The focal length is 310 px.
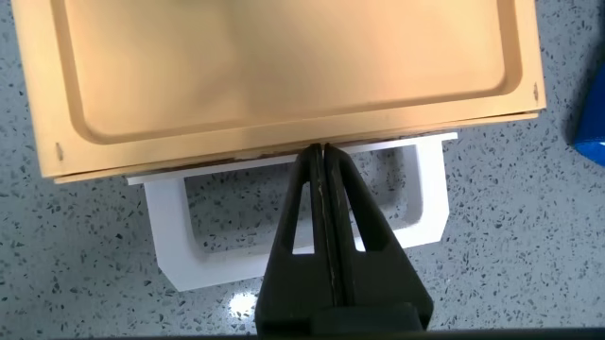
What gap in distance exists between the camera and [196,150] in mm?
105

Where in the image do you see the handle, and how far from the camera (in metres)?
(427, 204), 0.156 metres

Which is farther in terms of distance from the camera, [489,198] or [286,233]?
[489,198]

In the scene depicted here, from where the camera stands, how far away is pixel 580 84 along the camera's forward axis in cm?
22.0

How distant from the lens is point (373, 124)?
114mm

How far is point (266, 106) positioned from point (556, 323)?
264mm

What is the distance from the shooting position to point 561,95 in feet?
0.715

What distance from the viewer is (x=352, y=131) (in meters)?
0.113

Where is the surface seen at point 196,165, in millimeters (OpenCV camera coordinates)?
(-39, -1, 119)

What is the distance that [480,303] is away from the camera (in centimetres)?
21.0

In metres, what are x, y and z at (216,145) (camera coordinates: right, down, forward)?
(-0.028, -0.008, 0.106)

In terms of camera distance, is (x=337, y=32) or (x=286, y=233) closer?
(x=286, y=233)

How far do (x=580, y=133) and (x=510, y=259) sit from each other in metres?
0.101

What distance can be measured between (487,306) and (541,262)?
0.170 feet

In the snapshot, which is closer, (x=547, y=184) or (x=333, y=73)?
(x=333, y=73)

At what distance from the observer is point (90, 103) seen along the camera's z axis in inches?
4.06

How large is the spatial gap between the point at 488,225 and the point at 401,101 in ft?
0.476

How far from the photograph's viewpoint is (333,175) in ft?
0.326
